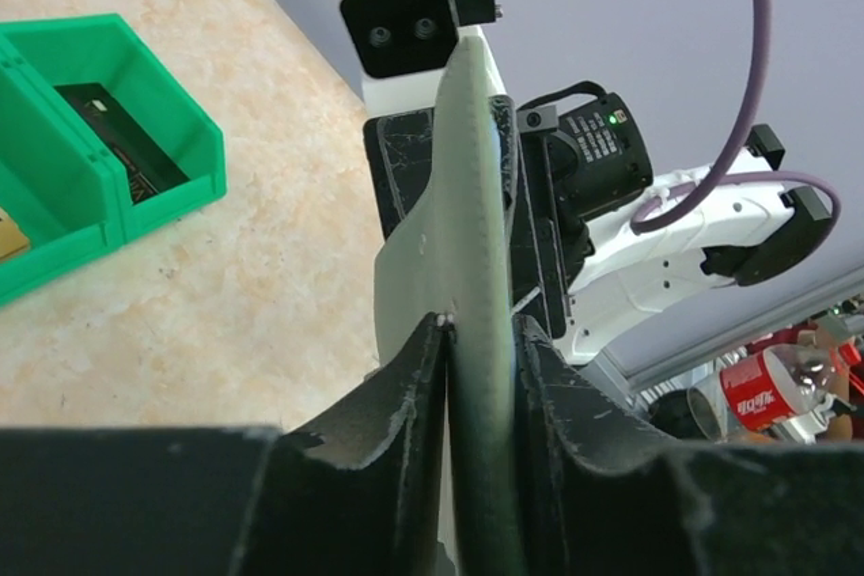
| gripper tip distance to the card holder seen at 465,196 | 1.6 inches |
